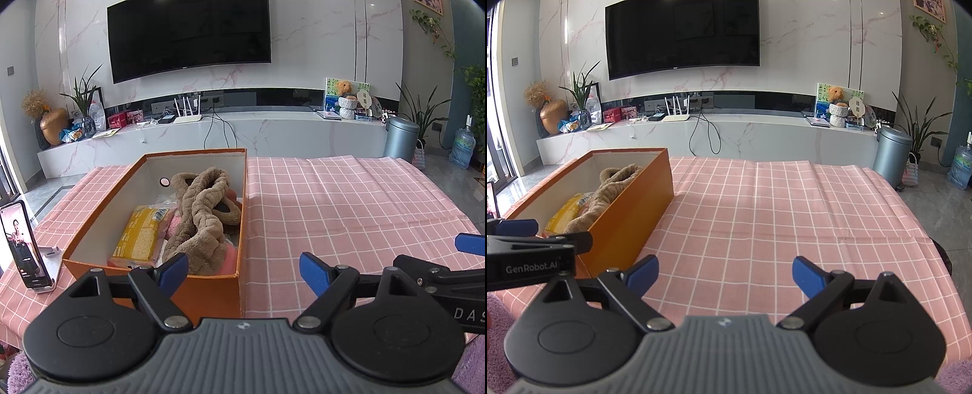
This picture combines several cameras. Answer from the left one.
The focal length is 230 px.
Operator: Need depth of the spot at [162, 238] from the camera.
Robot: 12.9 inches or so.
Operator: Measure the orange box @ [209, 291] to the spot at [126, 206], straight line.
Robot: Roughly 10.0 inches.
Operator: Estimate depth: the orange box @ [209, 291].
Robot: The camera is 7.8 inches from the orange box @ [209, 291].
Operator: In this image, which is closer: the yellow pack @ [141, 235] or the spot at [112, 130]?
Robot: The nearer one is the yellow pack @ [141, 235].
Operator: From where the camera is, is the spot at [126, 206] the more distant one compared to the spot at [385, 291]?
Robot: Yes.
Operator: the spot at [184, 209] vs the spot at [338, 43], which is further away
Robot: I'd go with the spot at [338, 43].
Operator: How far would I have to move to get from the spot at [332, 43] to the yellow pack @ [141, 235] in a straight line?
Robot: Approximately 71.9 inches.
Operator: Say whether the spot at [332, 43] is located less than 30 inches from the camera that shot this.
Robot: No.
